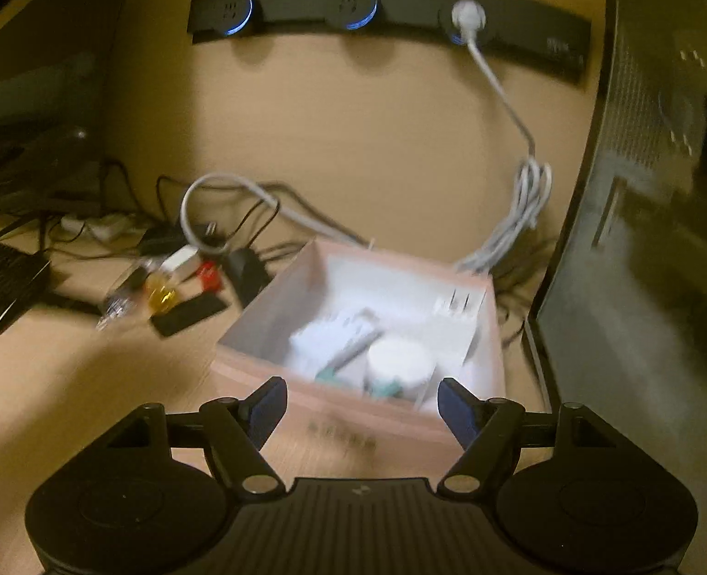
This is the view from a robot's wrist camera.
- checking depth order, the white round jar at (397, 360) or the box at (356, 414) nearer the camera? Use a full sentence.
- Between the white round jar at (397, 360) and the box at (356, 414), the one closer to the camera is the box.
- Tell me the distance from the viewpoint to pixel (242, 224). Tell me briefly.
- The distance between the lens and pixel (242, 224) is 47 centimetres.
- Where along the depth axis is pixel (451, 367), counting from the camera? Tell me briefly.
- Pixel (451, 367) is at a depth of 31 centimetres.
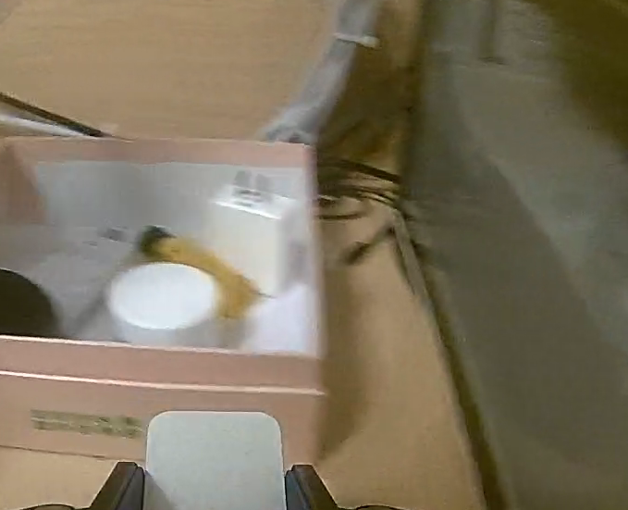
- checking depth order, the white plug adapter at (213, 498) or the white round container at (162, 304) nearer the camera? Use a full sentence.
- Between the white plug adapter at (213, 498) and the white round container at (162, 304), the one closer to the camera is the white plug adapter.
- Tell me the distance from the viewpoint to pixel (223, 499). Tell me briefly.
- The distance between the lens and pixel (223, 499) is 12 centimetres.
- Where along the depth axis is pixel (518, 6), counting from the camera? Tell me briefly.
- Pixel (518, 6) is at a depth of 30 centimetres.
